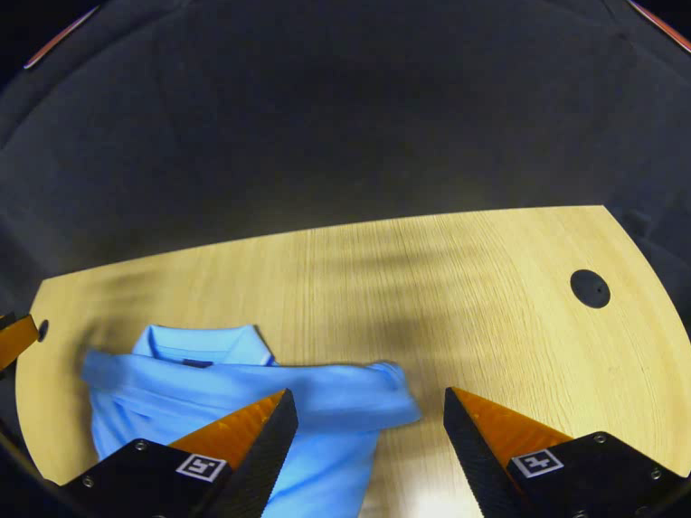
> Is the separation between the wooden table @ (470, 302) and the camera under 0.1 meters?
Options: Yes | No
No
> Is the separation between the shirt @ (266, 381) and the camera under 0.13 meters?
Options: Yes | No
No
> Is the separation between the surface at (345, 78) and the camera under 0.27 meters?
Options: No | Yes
Yes
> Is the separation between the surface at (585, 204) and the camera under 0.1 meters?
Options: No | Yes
No
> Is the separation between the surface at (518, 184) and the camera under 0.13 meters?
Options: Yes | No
No
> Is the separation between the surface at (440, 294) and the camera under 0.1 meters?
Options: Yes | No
No
